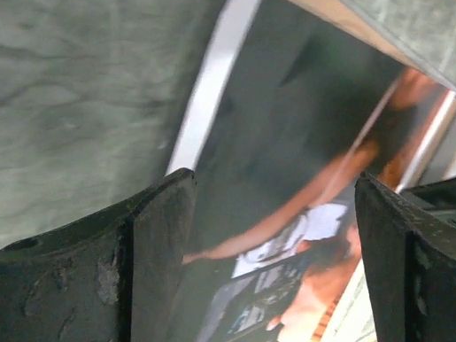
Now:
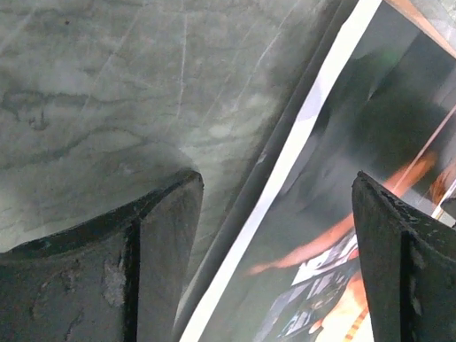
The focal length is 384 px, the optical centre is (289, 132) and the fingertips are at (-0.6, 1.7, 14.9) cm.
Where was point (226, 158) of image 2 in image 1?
[167, 122]
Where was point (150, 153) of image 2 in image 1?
[89, 110]
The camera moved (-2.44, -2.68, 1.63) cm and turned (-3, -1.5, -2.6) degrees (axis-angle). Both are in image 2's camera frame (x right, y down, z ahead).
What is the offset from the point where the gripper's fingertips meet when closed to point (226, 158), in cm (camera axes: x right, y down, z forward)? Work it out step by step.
Match in image 1: (167, 122)
Lens distortion: small
Corrected for the turn = (167, 122) rotated by (3, 1.5, 2.6) degrees = (179, 97)
Disparity in y = 97 - 158 = -61 px
Pixels from centre = 97 - 132 = -35 px
Depth = (focal length * move down - pixels from centre * move ahead) / disparity = (384 * (-2.68) - (-35) * 1.63) / (-61) = (-1029.12 - (-57.05)) / (-61) = -972.07 / (-61) = 15.9 cm
Right of the camera = (x - centre x) * depth / focal length = (226 - 289) * 15.9 / 384 = -2.6 cm
Down from the camera = (y - centre y) * depth / focal length = (158 - 132) * 15.9 / 384 = 1.1 cm
Offset = (right, down, depth) - fingertips = (-2.6, 1.1, 15.9) - (-0.6, 1.7, 14.9) = (-2.0, -0.6, 1.0) cm
Between the fingers? maybe
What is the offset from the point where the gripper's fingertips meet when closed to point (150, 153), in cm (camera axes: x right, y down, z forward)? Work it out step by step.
Match in image 1: (89, 110)
Lens distortion: small
Corrected for the turn = (89, 110) rotated by (3, 1.5, 2.6) degrees = (102, 81)
Disparity in y = 81 - 153 = -72 px
Pixels from centre = 81 - 132 = -51 px
Depth = (focal length * move down - pixels from centre * move ahead) / disparity = (384 * (-2.68) - (-51) * 1.63) / (-72) = (-1029.12 - (-83.13)) / (-72) = -945.99 / (-72) = 13.1 cm
Right of the camera = (x - centre x) * depth / focal length = (150 - 289) * 13.1 / 384 = -4.7 cm
Down from the camera = (y - centre y) * depth / focal length = (153 - 132) * 13.1 / 384 = 0.7 cm
Offset = (right, down, depth) - fingertips = (-4.7, 0.7, 13.1) - (-0.6, 1.7, 14.9) = (-4.1, -1.0, -1.8) cm
Between the fingers? no
